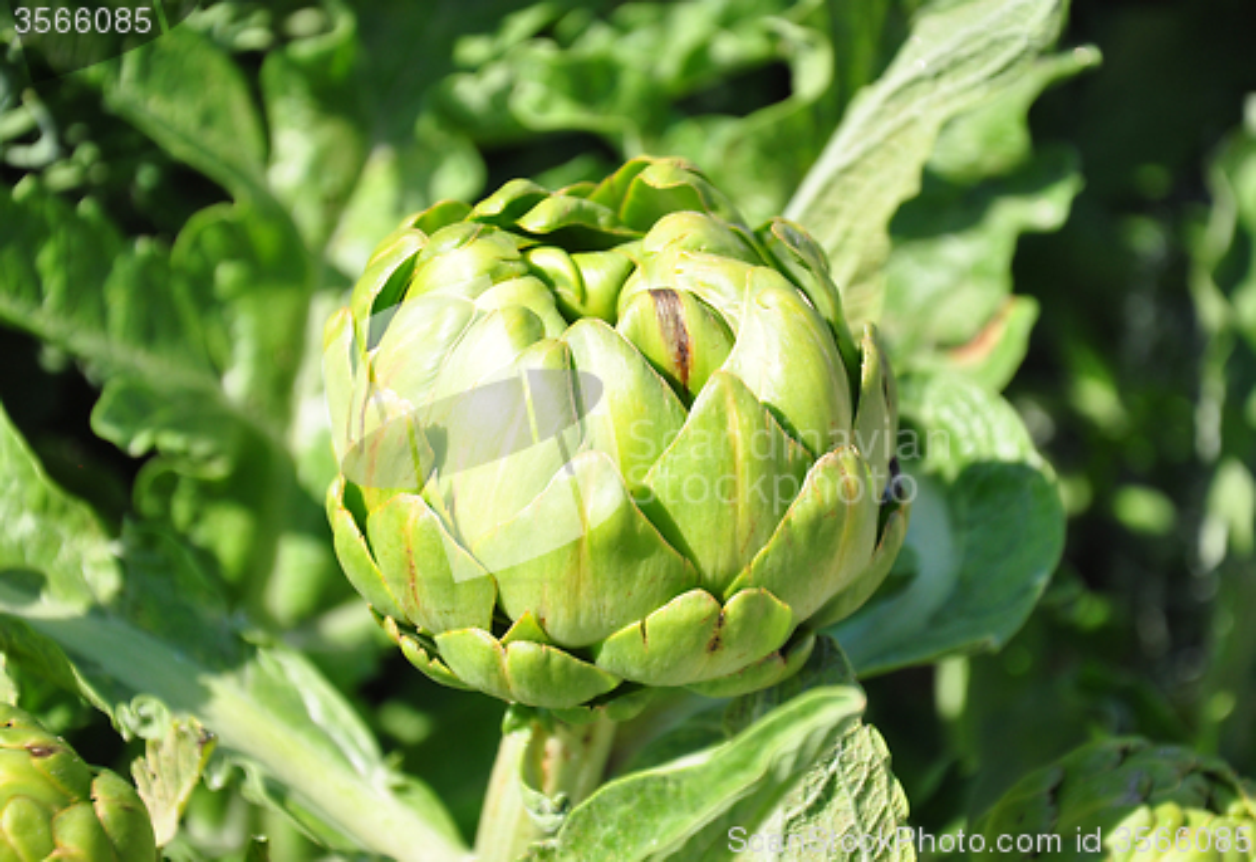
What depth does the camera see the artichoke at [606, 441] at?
Roughly 12.1 inches.

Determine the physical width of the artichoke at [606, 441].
Roughly 3.8 inches.

